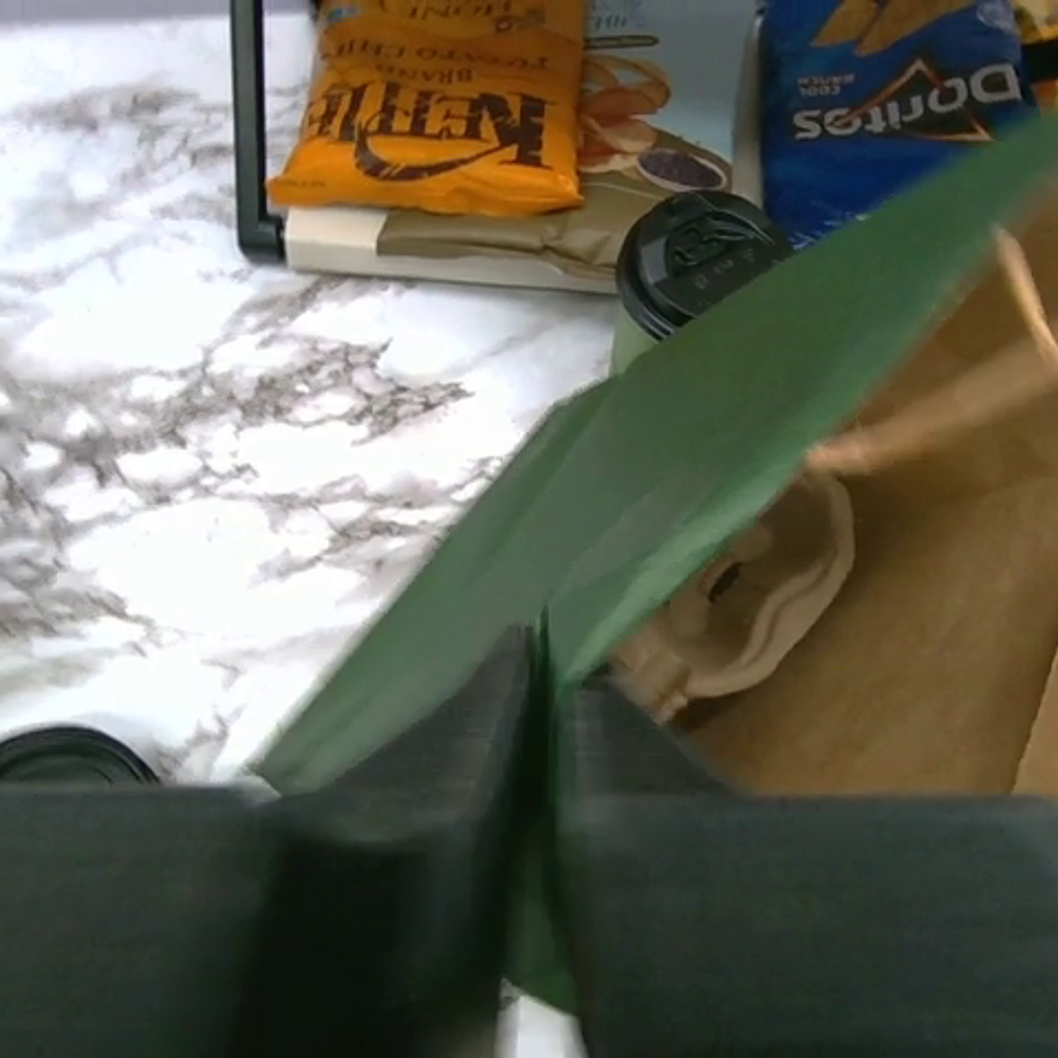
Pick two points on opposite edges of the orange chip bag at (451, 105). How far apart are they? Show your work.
True size: about 14.8 cm
Endpoints: (309, 102), (576, 109)
Apparent size = sqrt((576 - 309)^2 + (109 - 102)^2) = 267 px
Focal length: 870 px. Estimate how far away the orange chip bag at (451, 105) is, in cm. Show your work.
Depth = focal length * true size / apparent size = 870 * 14.8 / 267 = 48.2 cm
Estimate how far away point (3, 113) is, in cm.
51.4
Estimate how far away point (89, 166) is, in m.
0.51
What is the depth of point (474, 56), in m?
0.49
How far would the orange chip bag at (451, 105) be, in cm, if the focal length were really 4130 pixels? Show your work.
Depth = focal length * true size / apparent size = 4130 * 14.8 / 267 = 228.9 cm
